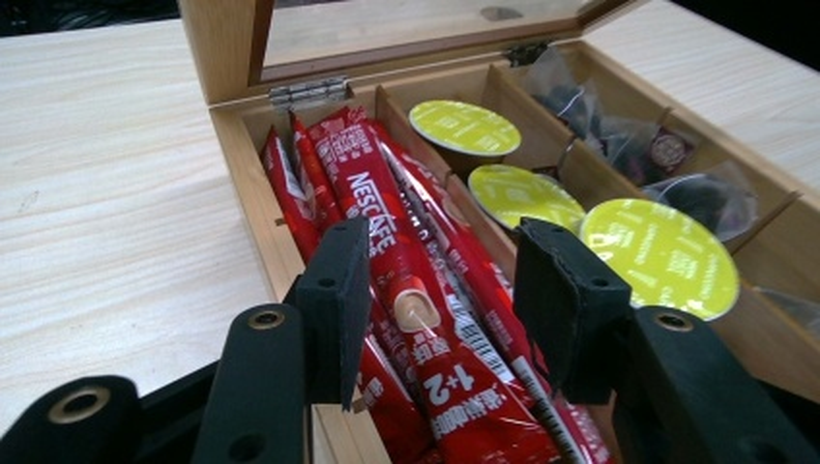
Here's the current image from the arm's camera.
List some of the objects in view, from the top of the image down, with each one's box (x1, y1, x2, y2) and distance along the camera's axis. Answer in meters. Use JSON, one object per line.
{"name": "wooden compartment box", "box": [180, 0, 820, 462], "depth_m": 0.146}
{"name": "clear plastic packet", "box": [524, 48, 600, 139], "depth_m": 0.227}
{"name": "red coffee stick packet", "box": [288, 110, 342, 232], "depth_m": 0.162}
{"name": "clear plastic packet", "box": [600, 116, 694, 186], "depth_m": 0.214}
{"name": "red coffee stick packet", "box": [315, 122, 559, 462], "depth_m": 0.107}
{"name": "red coffee stick packet", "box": [261, 126, 319, 263], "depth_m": 0.159}
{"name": "red coffee stick packet", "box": [375, 126, 611, 464], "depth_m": 0.119}
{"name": "clear plastic packet", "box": [644, 162, 758, 242], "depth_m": 0.183}

